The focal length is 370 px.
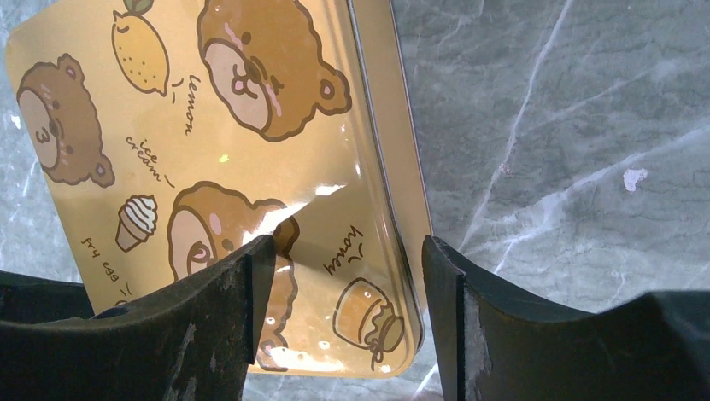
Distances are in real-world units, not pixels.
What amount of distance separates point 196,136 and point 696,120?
0.631ft

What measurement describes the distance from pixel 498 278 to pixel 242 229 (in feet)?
0.342

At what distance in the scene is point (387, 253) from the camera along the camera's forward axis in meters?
0.134

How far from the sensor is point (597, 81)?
0.143 m

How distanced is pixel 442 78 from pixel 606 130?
0.232ft

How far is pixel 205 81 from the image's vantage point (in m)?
0.141

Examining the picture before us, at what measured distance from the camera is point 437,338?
0.403 ft

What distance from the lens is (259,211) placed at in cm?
15.0

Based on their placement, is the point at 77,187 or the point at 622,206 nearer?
the point at 622,206

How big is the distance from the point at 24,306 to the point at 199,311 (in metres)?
0.201

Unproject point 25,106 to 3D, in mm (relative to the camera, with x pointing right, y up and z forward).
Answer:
(-164, 47, 187)

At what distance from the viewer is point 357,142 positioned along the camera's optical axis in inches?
4.91

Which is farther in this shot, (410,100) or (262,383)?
(262,383)

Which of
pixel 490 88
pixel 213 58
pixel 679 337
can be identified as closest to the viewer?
pixel 679 337

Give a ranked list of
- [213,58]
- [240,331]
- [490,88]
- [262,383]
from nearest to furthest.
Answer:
1. [240,331]
2. [213,58]
3. [490,88]
4. [262,383]

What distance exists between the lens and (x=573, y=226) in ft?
0.524

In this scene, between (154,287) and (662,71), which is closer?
(662,71)

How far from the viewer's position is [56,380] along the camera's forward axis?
0.163 ft

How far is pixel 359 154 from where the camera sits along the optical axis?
0.126 metres

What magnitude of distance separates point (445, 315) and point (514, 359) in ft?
0.156

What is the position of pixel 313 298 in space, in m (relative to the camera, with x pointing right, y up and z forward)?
(-0.017, -0.040, 0.153)

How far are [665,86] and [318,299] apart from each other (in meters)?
0.157

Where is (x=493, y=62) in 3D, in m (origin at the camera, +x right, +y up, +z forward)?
(0.060, 0.059, 0.157)
